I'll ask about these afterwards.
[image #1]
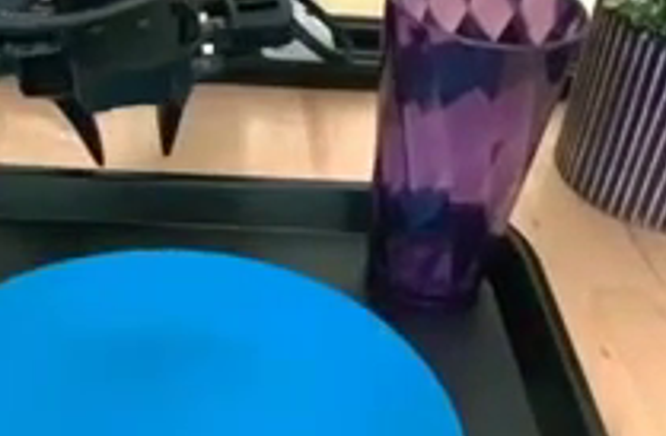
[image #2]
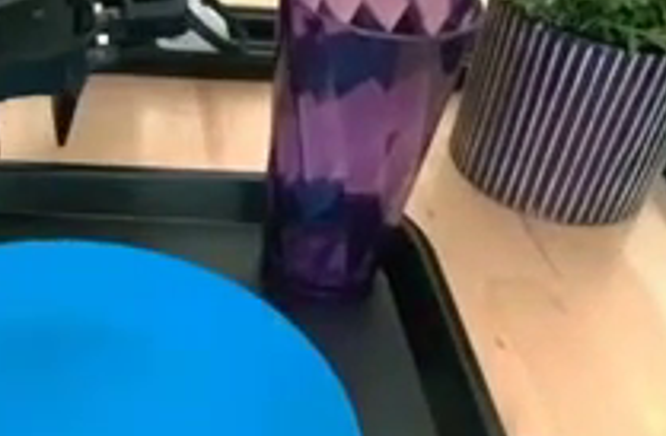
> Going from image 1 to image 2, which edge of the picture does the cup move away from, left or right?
right
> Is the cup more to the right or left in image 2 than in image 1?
left
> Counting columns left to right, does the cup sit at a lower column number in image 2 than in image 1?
yes
